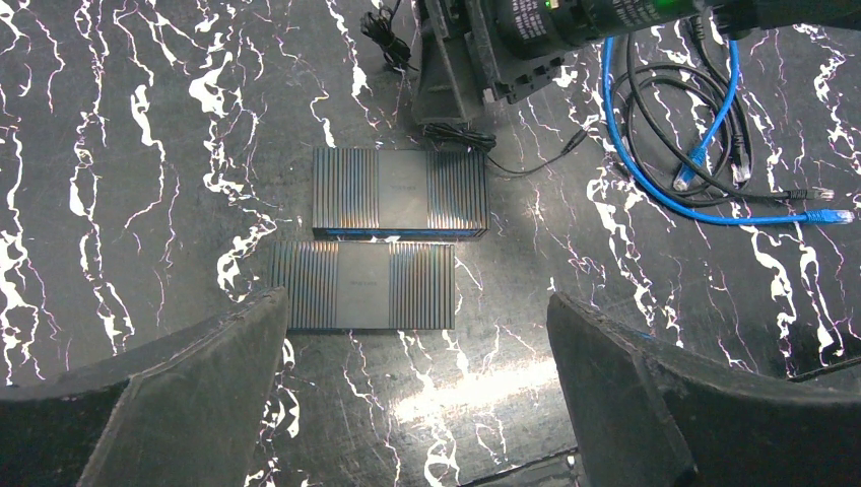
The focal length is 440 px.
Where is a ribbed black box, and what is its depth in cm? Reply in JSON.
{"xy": [407, 193], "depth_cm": 34.4}
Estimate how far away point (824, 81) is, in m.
0.454
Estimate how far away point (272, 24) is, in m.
0.379
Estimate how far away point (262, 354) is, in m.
0.127
